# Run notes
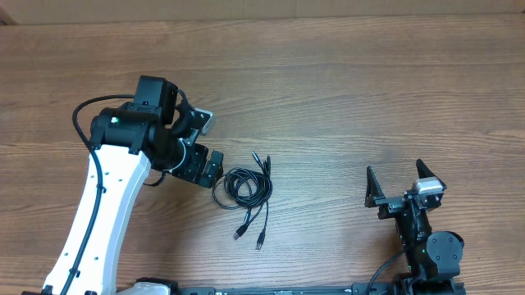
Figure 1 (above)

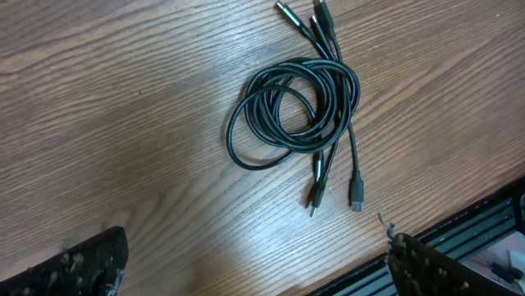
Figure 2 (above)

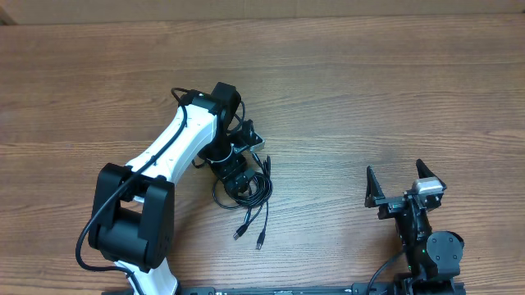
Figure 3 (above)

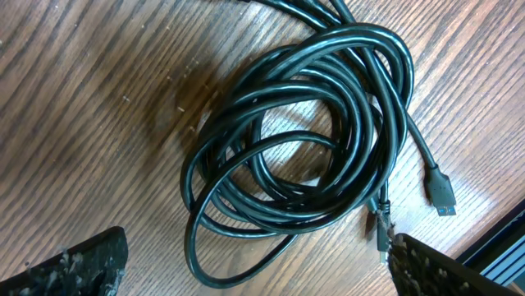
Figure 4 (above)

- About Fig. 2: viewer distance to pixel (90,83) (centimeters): 23.3
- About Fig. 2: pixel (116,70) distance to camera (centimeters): 23.5
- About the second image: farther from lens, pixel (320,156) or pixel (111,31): pixel (320,156)
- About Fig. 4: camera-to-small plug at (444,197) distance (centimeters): 18.7
